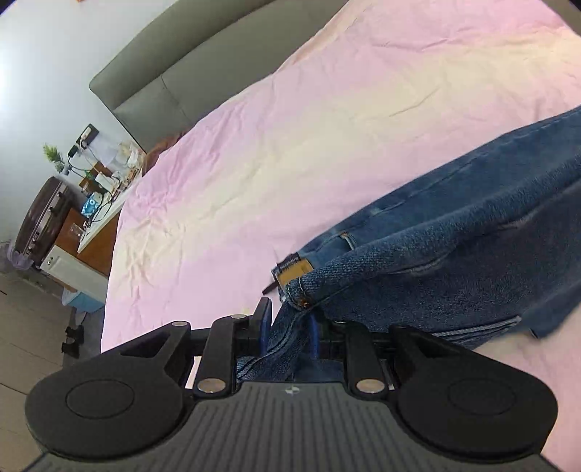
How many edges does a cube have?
Twelve edges.
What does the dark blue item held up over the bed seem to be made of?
It seems to be made of denim.
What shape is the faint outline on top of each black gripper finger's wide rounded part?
An oval.
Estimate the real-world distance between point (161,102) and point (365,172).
Around 94.2 cm.
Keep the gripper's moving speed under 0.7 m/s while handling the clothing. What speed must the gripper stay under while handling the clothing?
It must stay under 0.7 m/s.
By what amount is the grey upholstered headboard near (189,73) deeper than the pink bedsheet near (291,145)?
Looks like 32.5 cm.
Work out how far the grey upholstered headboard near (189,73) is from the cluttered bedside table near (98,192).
Straight line: 93.3 cm.
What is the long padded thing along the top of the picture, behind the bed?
It is a grey headboard.
